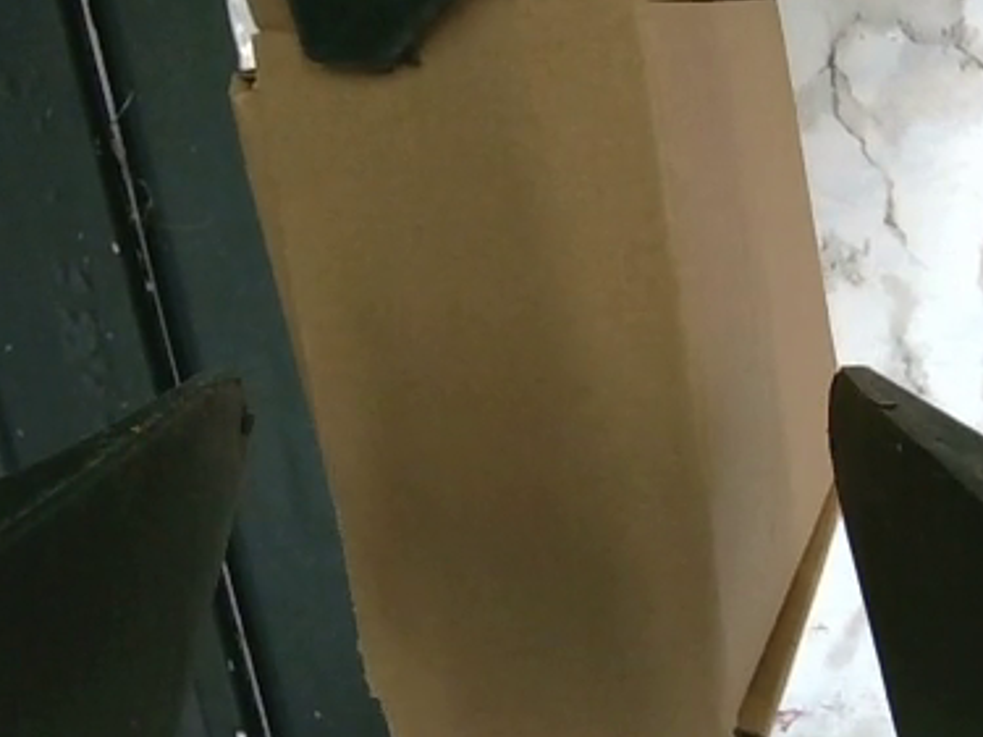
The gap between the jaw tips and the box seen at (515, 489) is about 0.014 metres.
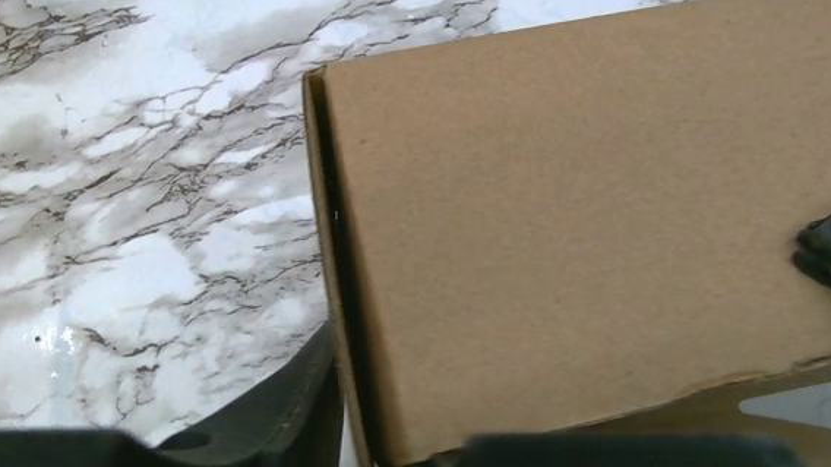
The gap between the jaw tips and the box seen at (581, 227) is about 0.084 metres.
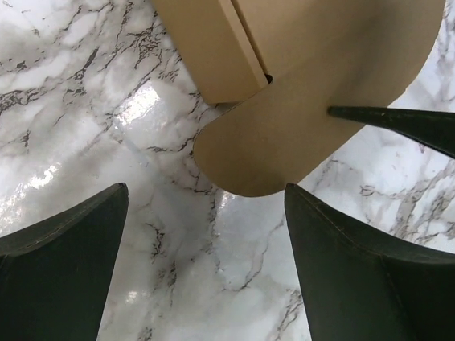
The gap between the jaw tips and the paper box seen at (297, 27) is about 0.084 metres.
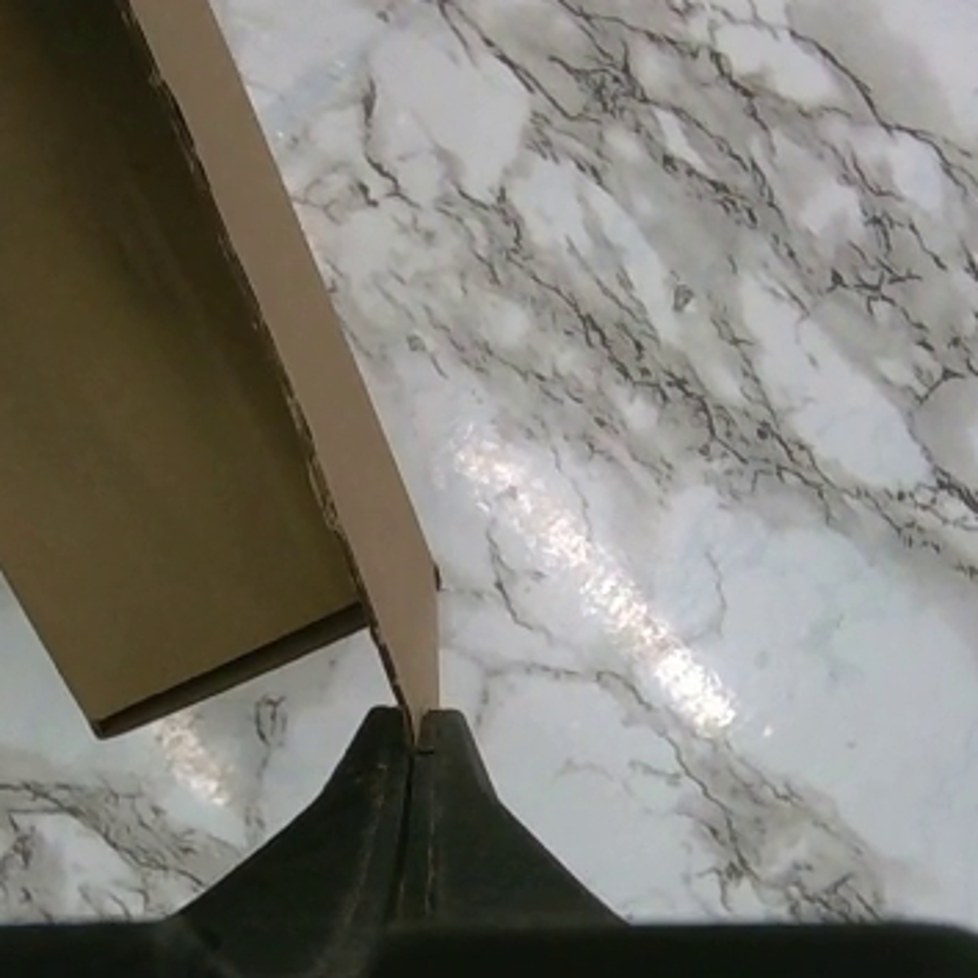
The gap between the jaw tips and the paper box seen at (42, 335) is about 0.079 metres.
